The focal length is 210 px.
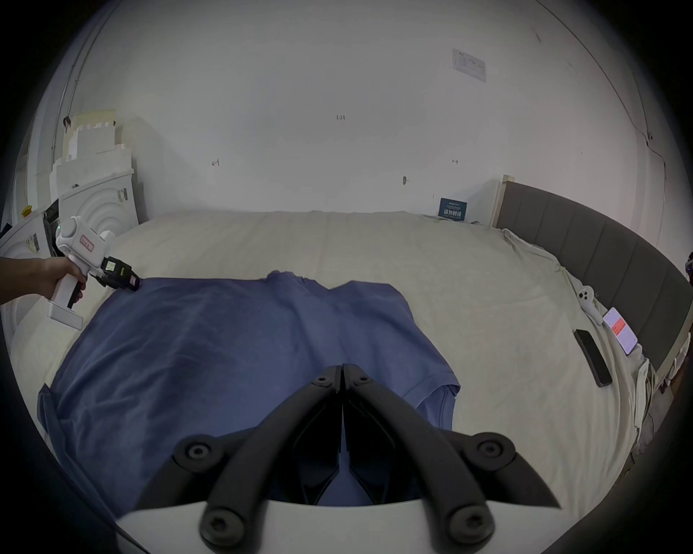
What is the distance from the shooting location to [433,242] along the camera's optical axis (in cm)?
60.5

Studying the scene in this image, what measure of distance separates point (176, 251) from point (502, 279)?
88.1cm

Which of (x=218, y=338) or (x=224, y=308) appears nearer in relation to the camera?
(x=218, y=338)

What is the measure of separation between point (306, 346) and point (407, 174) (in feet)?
3.174

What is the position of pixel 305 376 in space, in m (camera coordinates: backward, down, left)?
(-0.208, 0.110, 0.046)

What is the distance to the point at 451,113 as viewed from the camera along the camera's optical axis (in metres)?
0.738

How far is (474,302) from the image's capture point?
348mm

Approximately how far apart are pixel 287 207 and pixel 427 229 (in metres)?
0.672

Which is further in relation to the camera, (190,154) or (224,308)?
(190,154)

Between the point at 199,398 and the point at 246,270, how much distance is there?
272mm

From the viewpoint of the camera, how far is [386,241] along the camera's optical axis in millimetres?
578

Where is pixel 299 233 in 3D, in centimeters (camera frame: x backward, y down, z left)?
(-60.2, -13.4, 14.3)

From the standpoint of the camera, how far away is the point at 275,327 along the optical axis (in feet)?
0.863

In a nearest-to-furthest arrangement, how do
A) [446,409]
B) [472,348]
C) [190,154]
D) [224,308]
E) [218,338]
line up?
1. [446,409]
2. [218,338]
3. [472,348]
4. [224,308]
5. [190,154]

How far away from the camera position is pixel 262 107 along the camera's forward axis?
2.297 feet

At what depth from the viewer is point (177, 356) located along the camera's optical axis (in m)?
0.193

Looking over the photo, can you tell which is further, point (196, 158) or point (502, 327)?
point (196, 158)

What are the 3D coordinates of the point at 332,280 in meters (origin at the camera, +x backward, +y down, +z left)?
(-0.383, 0.004, 0.027)

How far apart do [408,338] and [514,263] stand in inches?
21.71

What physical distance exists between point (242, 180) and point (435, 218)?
0.985 meters

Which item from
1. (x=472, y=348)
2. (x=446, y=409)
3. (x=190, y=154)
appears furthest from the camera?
(x=190, y=154)

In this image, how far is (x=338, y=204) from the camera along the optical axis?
97.5 centimetres

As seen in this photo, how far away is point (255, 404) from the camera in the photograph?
172mm
